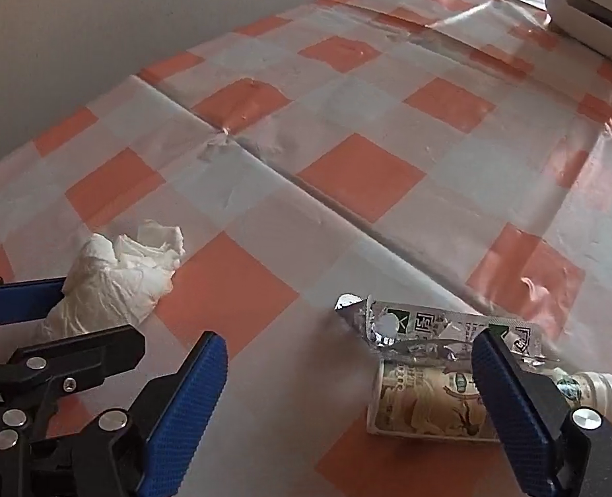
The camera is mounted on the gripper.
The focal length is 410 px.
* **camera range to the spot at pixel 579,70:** 0.321 metres.
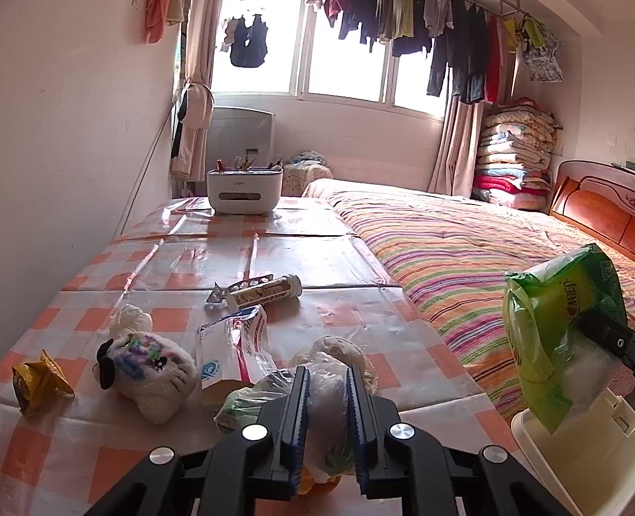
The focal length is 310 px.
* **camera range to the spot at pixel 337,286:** 0.467 metres.
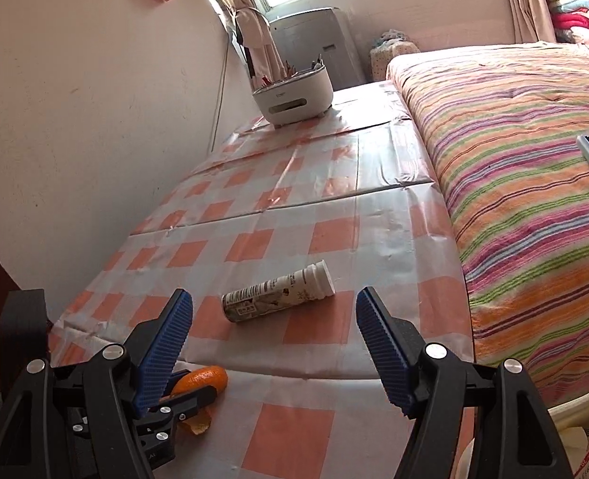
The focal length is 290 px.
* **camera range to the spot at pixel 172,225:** 0.516 metres.
